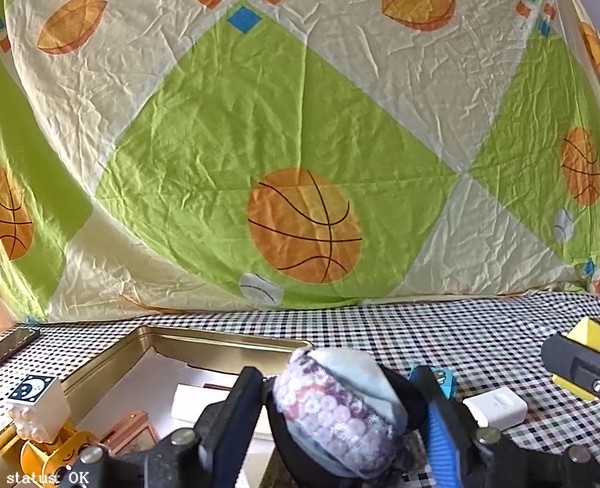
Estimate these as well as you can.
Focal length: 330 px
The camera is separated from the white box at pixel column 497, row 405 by 20.2 cm.
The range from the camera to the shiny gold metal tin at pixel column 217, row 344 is 30.3 cm.
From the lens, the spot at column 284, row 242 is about 43.9 cm away.
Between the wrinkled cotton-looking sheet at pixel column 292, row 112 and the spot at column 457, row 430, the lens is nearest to the spot at column 457, row 430.
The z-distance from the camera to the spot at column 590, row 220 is 45.8 cm.
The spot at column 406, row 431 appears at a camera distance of 8.2 cm.
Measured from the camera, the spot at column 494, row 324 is 39.3 cm away.
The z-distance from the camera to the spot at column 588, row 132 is 43.5 cm.
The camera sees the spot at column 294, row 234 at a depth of 43.9 cm.
